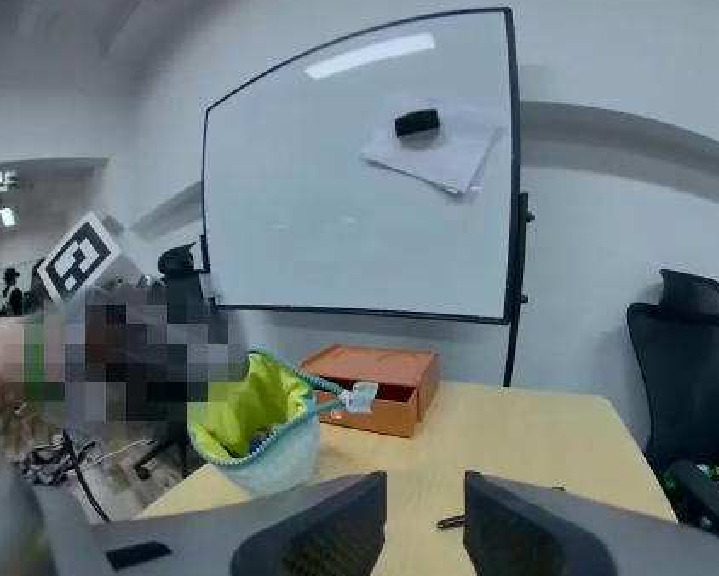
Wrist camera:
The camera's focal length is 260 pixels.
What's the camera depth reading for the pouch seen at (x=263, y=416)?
8.6 inches
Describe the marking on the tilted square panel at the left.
black and white fiducial-style pattern
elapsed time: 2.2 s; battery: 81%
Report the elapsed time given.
The elapsed time is 2.2 s.
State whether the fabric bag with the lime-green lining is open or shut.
open
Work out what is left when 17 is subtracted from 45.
28
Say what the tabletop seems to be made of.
It seems to be made of light-coloured wood or wood laminate.
